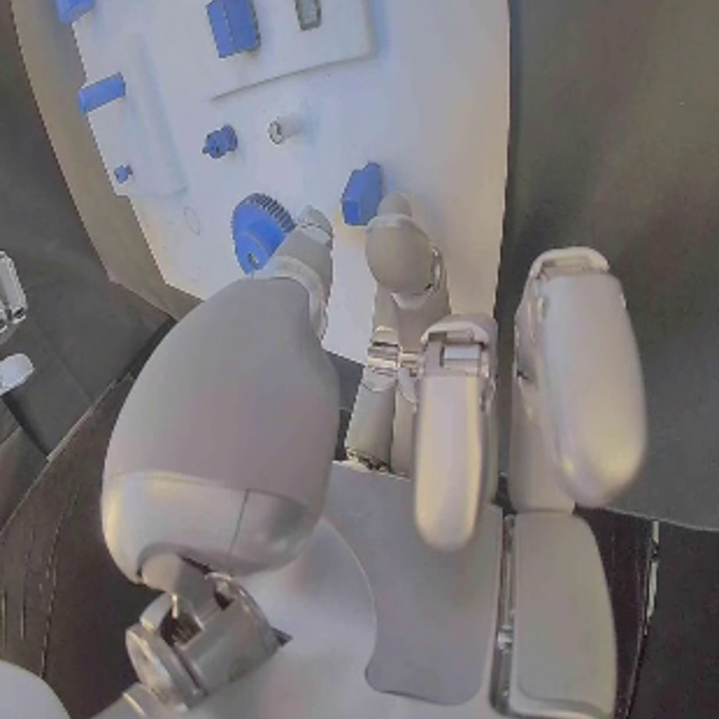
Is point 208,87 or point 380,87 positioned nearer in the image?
point 380,87

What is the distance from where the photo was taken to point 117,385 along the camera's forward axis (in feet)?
3.697

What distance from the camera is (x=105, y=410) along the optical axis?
3.395 feet

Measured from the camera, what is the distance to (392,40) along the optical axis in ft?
0.304

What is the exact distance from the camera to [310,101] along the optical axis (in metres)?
0.125

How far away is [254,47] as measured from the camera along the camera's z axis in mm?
106

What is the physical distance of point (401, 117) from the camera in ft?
0.369

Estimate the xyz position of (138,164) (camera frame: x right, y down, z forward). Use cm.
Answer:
(-19.5, -13.1, 20.9)

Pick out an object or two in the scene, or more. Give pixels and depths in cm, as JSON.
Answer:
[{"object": "small blue peg", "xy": [361, 191], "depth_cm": 12.6}]

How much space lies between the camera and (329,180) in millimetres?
152

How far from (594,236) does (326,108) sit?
0.129 meters

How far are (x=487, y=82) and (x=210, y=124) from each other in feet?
0.539

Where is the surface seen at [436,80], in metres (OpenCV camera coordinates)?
(0.031, -0.082, 0.096)

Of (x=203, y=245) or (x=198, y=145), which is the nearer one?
(x=198, y=145)

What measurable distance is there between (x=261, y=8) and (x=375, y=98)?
63 millimetres

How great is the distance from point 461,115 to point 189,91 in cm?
16.7

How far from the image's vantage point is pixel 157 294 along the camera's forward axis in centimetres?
43.6

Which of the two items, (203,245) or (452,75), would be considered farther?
(203,245)
